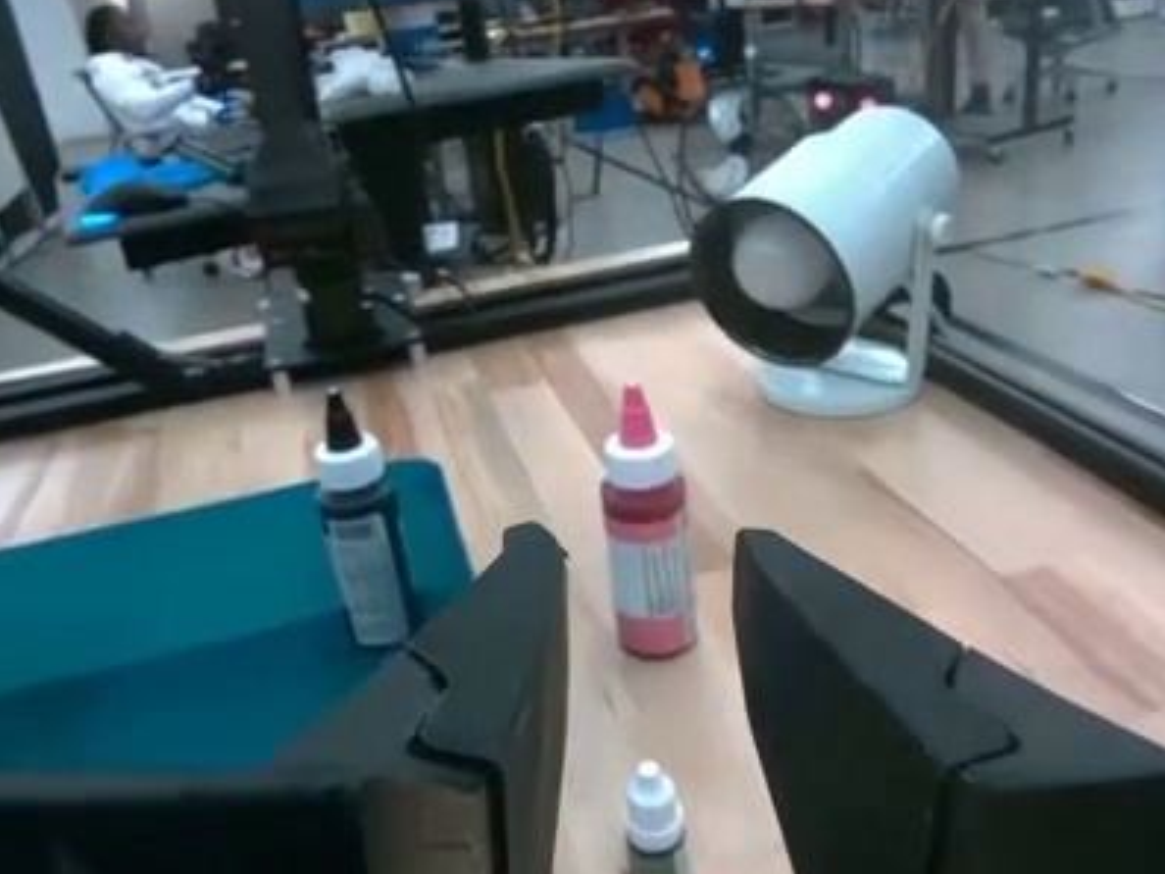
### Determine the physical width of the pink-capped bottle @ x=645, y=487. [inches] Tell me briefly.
The pink-capped bottle @ x=645, y=487 is approximately 1.2 inches in width.

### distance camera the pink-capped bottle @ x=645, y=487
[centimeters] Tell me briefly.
Relative to the camera, the pink-capped bottle @ x=645, y=487 sits at a depth of 37.1 centimeters.

